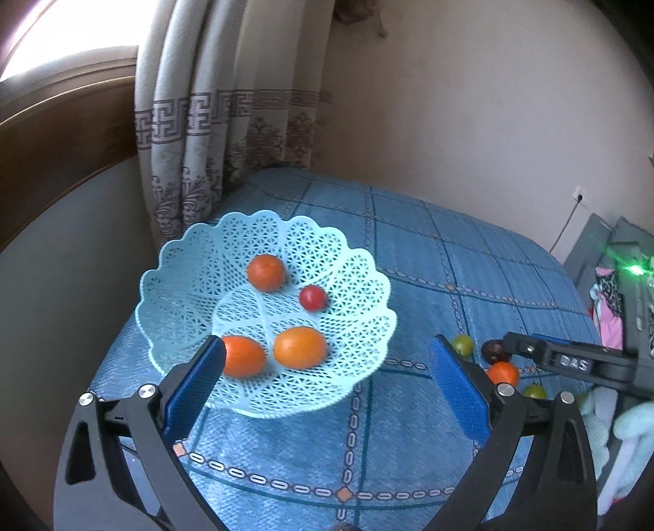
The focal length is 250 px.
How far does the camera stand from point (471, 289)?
330 mm

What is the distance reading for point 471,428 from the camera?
0.204 ft

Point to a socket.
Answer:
(580, 198)

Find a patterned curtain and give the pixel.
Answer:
(212, 122)

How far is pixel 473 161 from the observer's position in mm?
973

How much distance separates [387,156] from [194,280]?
1.06 metres

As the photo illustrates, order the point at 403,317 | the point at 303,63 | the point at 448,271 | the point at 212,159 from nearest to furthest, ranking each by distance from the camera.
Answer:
the point at 403,317, the point at 212,159, the point at 448,271, the point at 303,63

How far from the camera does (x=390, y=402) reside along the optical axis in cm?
19.4

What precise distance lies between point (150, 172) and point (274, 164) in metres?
0.34

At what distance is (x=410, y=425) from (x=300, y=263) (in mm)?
204

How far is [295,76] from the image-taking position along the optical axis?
0.54m

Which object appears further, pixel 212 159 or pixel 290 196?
pixel 290 196

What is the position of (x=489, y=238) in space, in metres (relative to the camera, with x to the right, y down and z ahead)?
(0.364, -0.067, 0.475)

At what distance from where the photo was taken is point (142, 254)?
1.011ft

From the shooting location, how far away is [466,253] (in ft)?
1.31

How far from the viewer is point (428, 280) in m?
0.33

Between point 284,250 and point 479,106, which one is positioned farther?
point 479,106

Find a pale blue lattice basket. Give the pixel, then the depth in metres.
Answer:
(204,261), 0.242 metres

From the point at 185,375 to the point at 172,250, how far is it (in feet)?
0.58

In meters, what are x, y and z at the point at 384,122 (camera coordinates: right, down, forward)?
(0.262, -0.648, 0.963)
